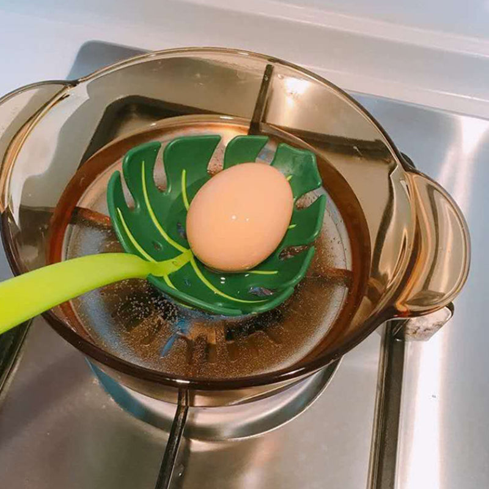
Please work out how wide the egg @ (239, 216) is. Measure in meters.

Best guess: 0.047 m.

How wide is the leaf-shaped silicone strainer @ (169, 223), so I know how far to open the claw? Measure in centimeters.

Roughly 11.0 cm.

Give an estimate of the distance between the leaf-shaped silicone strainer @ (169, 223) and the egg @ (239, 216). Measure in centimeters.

Looks like 5.0 cm.

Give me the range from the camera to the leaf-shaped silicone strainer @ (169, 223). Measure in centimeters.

It's 50.7 cm away.

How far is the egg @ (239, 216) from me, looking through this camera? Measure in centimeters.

Looks like 47.3 cm.

